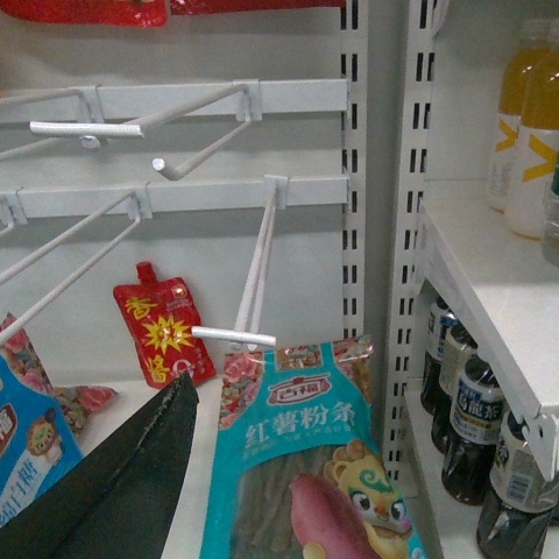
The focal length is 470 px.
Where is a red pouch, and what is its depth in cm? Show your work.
Pixel: (162, 338)
Edge pixels: (132, 337), (198, 313)
Span in the image = √((198 - 132)² + (337 - 313)²) = 70 px
Real span ≈ 8.8 cm
Distance = focal length · real span / span in the image = 470 · 8.8 / 70 = 59.1 cm
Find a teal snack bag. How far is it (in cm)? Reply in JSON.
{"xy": [311, 467], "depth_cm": 44.8}
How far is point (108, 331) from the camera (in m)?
0.603
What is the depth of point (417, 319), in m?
0.642
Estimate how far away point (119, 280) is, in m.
0.567
